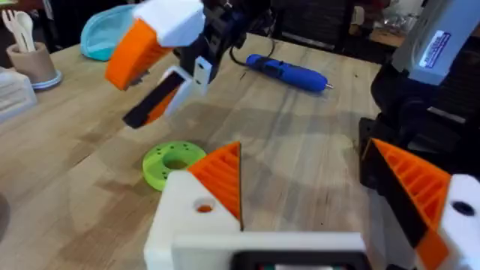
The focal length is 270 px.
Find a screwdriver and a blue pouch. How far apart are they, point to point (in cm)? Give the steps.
Screwdriver: pixel (297, 76), depth ≈ 62.6 cm
Blue pouch: pixel (107, 26), depth ≈ 62.2 cm
Difference in the image plane ≈ 44.7 cm
Depth difference = 62.6 - 62.2 = 0.4 cm
Straight-line distance = √(difference in the image plane² + depth difference²) = √(44.7² + 0.4²) = 44.7 cm
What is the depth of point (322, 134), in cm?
50.6
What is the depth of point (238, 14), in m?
0.318
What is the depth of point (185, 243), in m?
0.111
